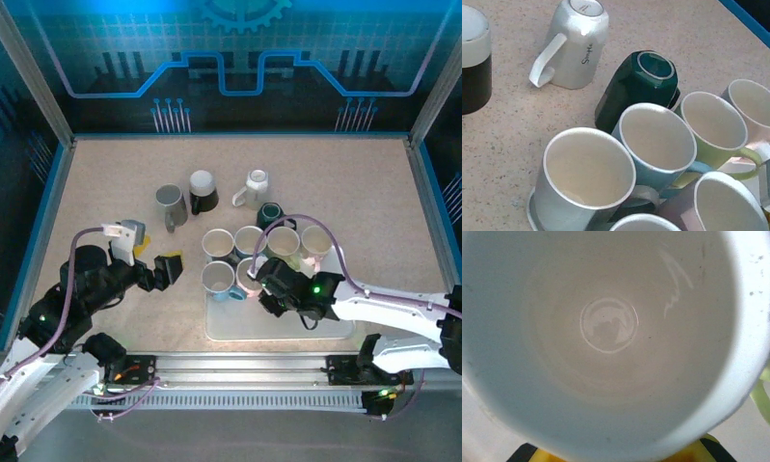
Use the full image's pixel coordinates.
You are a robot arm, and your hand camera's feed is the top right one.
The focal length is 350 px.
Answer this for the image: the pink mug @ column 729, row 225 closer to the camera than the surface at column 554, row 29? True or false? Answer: True.
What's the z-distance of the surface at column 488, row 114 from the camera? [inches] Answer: Estimated at 16.7 inches.
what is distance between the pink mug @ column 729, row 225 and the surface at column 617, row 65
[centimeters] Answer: The distance is about 31.8 centimeters.
